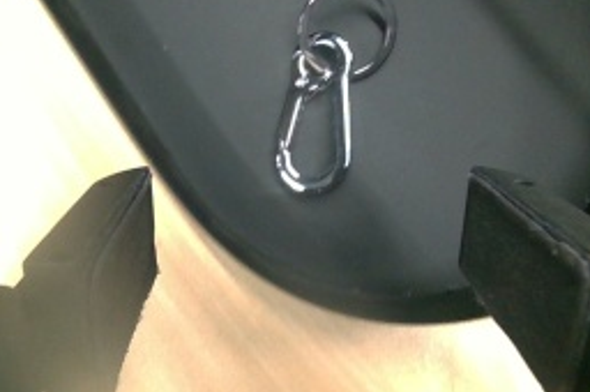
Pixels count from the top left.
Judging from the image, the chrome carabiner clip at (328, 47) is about 2 inches long.
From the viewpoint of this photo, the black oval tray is 6 inches away.
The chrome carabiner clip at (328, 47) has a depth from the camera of 6 inches.
